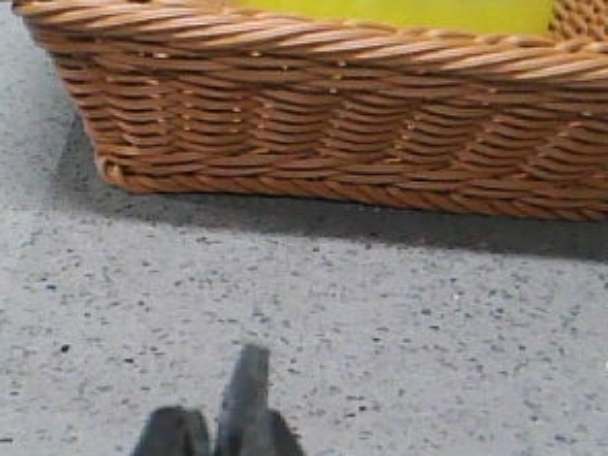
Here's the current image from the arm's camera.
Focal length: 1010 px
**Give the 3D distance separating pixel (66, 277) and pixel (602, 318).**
14.5 cm

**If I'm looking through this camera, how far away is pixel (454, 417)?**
23.4 cm

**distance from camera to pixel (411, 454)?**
22.1 cm

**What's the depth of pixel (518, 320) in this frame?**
27.6 cm

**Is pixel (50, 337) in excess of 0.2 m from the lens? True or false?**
True

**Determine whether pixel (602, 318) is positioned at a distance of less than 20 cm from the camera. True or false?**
False

